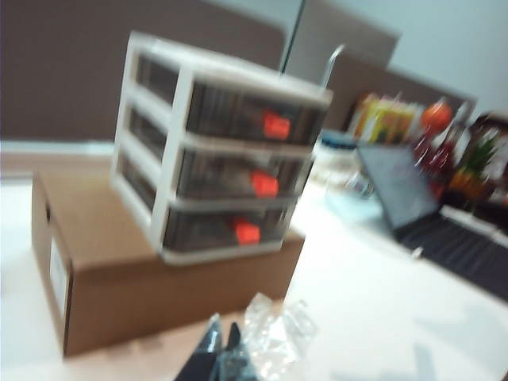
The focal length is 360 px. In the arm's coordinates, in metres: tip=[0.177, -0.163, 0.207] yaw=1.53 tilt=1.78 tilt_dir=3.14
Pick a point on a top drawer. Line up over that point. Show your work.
Top drawer: pixel (223, 113)
Spot straight below the gripper: below the image
Offset right in the image ≈ -0.028 m
Offset up in the image ≈ 0.195 m
Image right, in the arm's axes = (cos(yaw), sin(yaw)) = (cos(1.53), sin(1.53)) = (0.041, 0.999)
Image up, in the arm's axes = (-sin(yaw), cos(yaw)) = (-0.999, 0.041)
Move = offset right × image right + offset up × image up = -0.028 × (0.041, 0.999) + 0.195 × (-0.999, 0.041) = (-0.196, -0.020) m
Target = tip + move = (0.177, -0.163) + (-0.196, -0.020) = (-0.019, -0.183) m
Distance to move = √((-0.196)² + (-0.020)²) = 0.197 m
Lined up before moving (within 0.02 m)? 0.197 ≥ 0.02, so no
